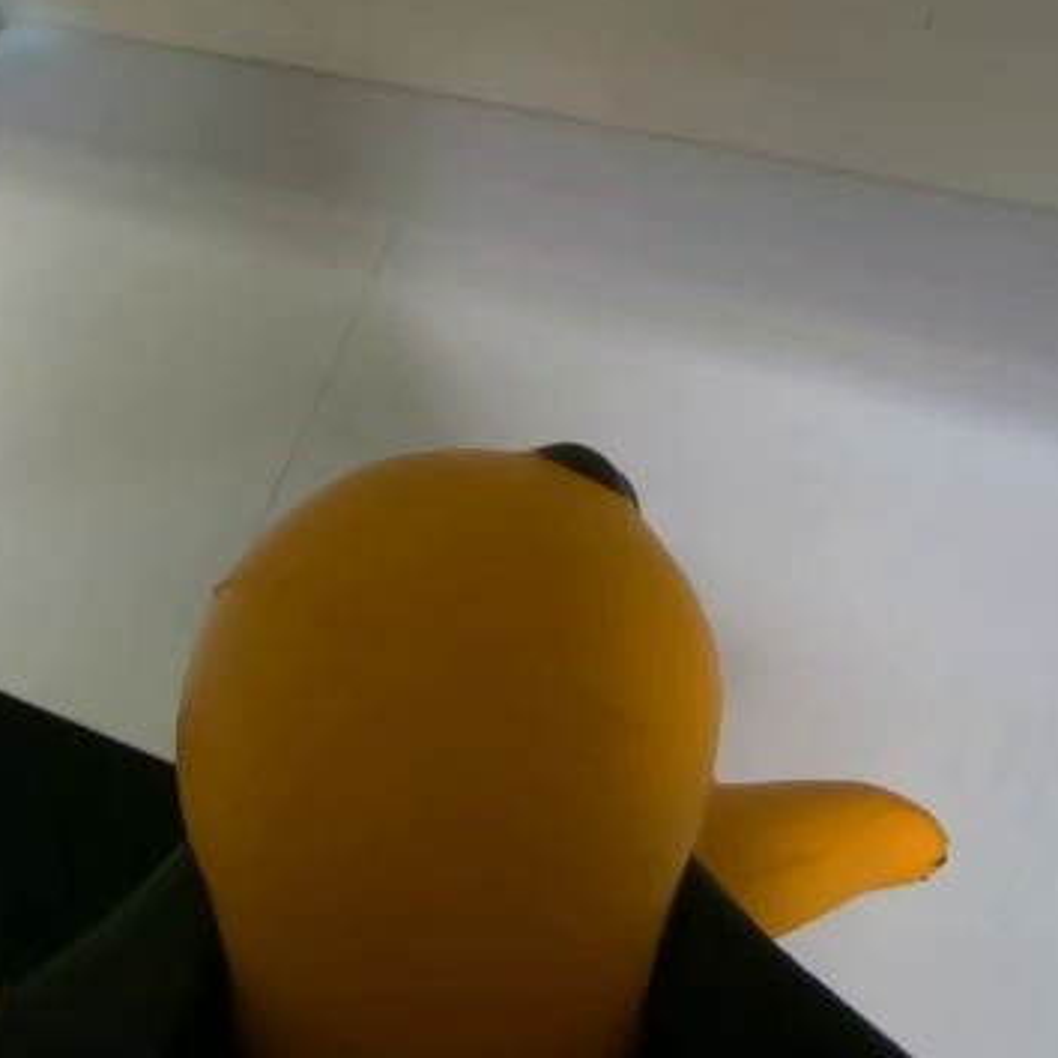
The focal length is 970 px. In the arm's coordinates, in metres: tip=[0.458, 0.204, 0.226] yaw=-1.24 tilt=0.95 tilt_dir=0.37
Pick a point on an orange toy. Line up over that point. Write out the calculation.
Orange toy: at (455, 766)
Where the gripper would land: (390, 881)
Error right in the image ≈ 0.008 m
Error up in the image ≈ 0.004 m
Image right, in the arm's axes = (cos(yaw), sin(yaw)) = (cos(-1.24), sin(-1.24)) = (0.325, -0.946)
Image up, in the arm's axes = (-sin(yaw), cos(yaw)) = (0.946, 0.325)
Move = error right × image right + error up × image up = 0.008 × (0.325, -0.946) + 0.004 × (0.946, 0.325) = (0.006, -0.006) m
New position = tip + move = (0.458, 0.204) + (0.006, -0.006) = (0.464, 0.198) m
Distance to move = √(0.006² + (-0.006)²) = 0.008 m
Lined up before the move (within 0.02 m)? 0.008 < 0.02, so yes
